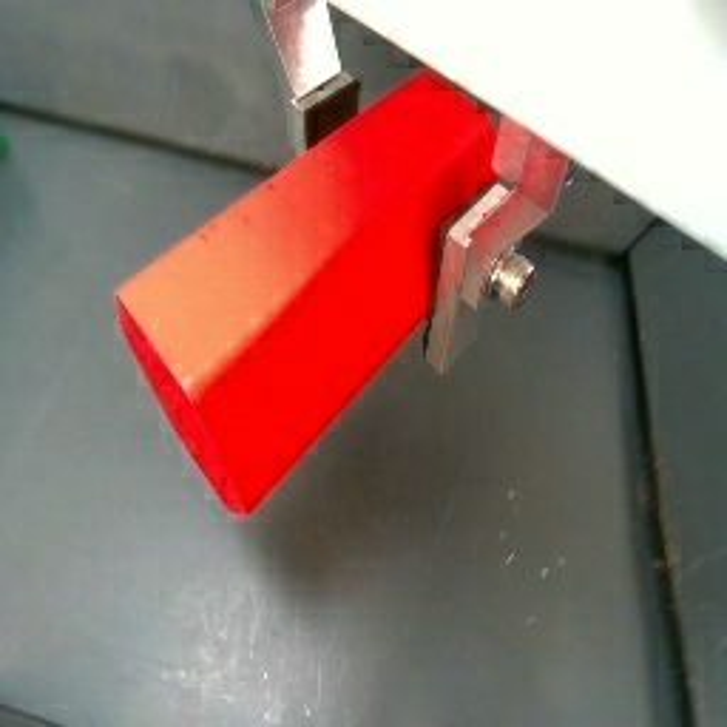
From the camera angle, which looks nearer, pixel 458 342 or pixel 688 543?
pixel 458 342

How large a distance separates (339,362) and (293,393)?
0.015 m

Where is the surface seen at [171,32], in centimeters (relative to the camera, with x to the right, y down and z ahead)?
(-10.2, -14.0, 24.6)

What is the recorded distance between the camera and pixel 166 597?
155mm

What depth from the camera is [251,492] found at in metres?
0.106

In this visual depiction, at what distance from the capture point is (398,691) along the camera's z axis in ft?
0.474

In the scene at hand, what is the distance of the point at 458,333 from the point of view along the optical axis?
0.129 metres

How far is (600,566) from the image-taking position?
16.4 centimetres

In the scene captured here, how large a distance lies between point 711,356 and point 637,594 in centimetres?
7.8

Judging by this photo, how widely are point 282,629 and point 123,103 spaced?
23.9 centimetres

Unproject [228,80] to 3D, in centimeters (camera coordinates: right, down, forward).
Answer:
(-7.0, -11.9, 24.5)

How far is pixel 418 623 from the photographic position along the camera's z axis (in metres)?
0.154

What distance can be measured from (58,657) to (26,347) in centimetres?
10.7

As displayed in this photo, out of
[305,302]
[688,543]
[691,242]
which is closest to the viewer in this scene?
[305,302]

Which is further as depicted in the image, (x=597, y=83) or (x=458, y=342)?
(x=458, y=342)

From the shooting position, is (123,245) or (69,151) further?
(69,151)

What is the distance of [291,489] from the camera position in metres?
0.174

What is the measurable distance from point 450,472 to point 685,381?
0.326 feet

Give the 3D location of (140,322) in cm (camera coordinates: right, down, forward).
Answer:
(-4.6, -0.7, 9.4)

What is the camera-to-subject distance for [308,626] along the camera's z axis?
0.499 feet

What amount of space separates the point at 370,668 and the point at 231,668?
46 millimetres

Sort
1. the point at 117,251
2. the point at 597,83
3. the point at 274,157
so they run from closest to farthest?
the point at 597,83 → the point at 117,251 → the point at 274,157

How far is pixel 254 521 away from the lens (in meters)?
0.168
